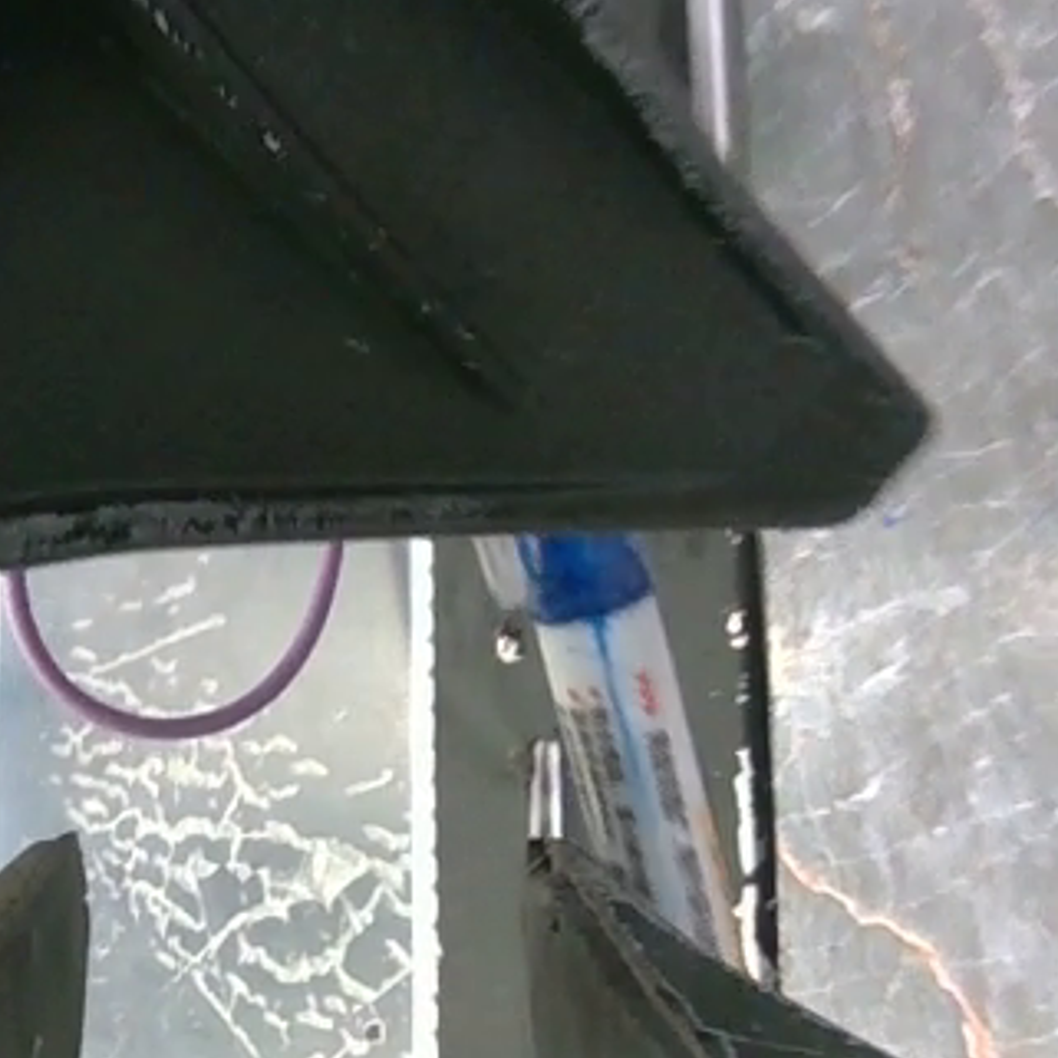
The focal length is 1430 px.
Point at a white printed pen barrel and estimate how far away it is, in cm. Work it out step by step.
Pixel: (588, 571)
Edges: (572, 769), (689, 737)
Span in pixels = √((689 - 572)² + (769 - 737)²) = 121 px
True span ≈ 1.1 cm
Depth = focal length × true span / span in pixels = 1430 × 1.1 / 121 = 13.0 cm
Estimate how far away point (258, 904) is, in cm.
51.0
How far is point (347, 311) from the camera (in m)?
0.108
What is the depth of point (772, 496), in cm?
11.9
